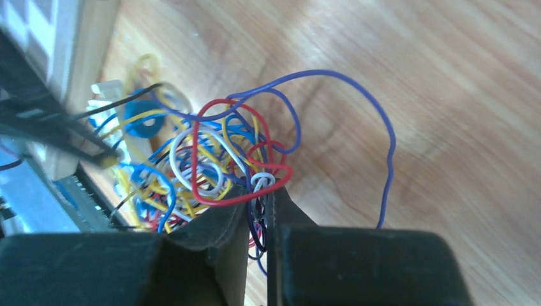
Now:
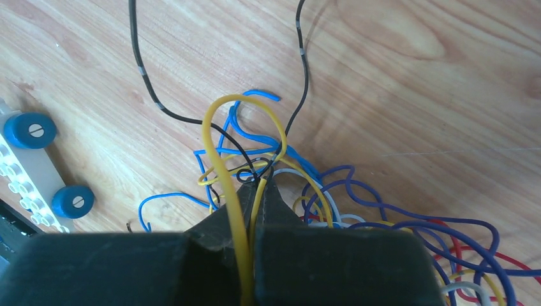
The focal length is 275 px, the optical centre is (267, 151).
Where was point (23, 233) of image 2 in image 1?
[98, 207]
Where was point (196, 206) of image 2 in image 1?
hidden
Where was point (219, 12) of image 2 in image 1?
[443, 23]
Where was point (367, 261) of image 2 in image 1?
on the gripper
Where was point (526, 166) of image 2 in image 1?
out of view
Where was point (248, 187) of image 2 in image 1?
on the gripper
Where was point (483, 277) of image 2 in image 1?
out of view
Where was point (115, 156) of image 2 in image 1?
hidden
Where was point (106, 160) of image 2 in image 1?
hidden
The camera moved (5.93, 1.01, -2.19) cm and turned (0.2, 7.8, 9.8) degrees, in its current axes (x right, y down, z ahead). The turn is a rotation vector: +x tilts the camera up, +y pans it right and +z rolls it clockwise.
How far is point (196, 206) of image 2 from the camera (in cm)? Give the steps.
In image 1: hidden, so can't triangulate
Depth by eye ≈ 18.9 cm
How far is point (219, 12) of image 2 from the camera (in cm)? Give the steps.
In image 1: (443, 23)
Lens distortion: small
With the camera's turn undone = (443, 23) rotated by (-0.2, -7.8, -9.8) degrees = (372, 10)
Shift in x = 372 - 219 = 153 px
Pixels from centre = 372 - 267 = 105 px
Depth = (focal length · move right - pixels from centre · move ahead) / shift = (275 · 5.93 - 105 · (-2.19)) / 153 = (1630.75 - (-229.95)) / 153 = 1860.7 / 153 = 12.2 cm
